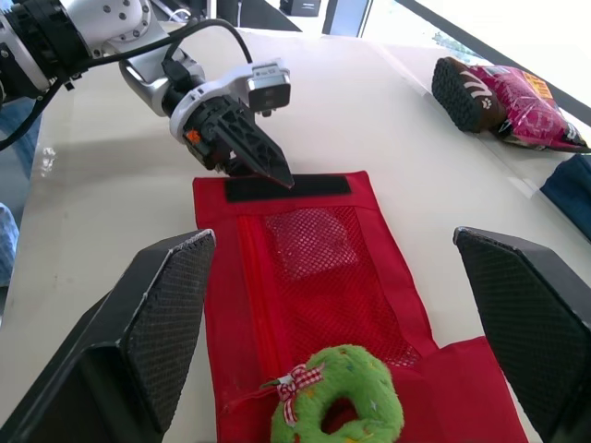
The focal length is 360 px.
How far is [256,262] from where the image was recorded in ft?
1.024

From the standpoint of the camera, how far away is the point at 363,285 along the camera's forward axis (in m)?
0.314

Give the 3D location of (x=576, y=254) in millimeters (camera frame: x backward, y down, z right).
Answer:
(-427, 41, 334)

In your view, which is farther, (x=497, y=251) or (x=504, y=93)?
(x=504, y=93)

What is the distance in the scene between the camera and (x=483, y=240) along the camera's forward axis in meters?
0.088

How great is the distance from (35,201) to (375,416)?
321 millimetres

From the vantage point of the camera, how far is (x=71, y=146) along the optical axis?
14.60 inches

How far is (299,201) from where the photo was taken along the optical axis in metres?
0.374

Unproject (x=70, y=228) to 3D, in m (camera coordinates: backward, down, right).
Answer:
(-0.302, 0.007, -0.191)

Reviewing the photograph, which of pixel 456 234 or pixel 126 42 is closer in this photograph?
pixel 456 234

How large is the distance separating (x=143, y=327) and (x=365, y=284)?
0.270 m

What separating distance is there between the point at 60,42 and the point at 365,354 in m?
0.319

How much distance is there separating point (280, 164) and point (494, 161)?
0.381 metres

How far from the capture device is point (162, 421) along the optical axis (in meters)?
0.066

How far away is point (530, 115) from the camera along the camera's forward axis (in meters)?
0.546

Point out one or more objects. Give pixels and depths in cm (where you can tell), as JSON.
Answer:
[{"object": "bow", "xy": [293, 383], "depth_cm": 20.2}, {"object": "black strip", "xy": [287, 186]}, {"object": "mesh pocket", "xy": [319, 249]}, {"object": "zip", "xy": [256, 305], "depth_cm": 28.4}]

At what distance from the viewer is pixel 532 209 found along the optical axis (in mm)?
475

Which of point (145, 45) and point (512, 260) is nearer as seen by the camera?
point (512, 260)
